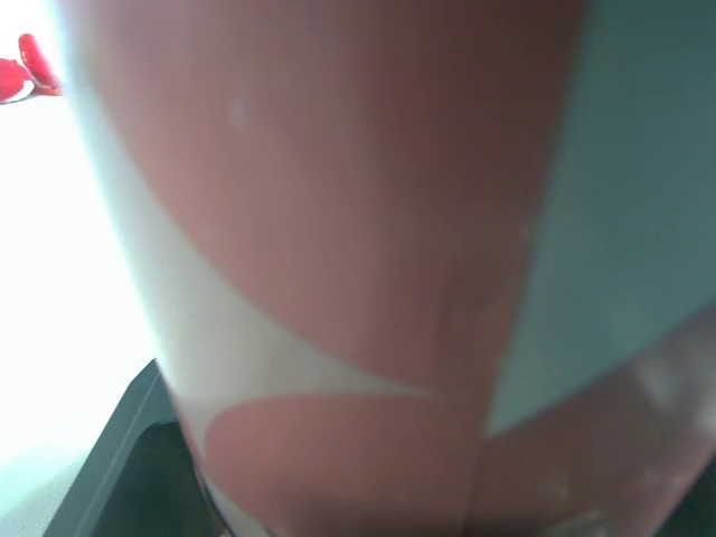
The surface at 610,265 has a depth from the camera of 6 cm.
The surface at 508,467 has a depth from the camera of 6 cm.
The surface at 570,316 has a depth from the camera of 6 cm.
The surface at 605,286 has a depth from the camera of 6 cm.
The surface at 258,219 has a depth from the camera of 5 cm.
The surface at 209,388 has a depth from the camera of 6 cm.
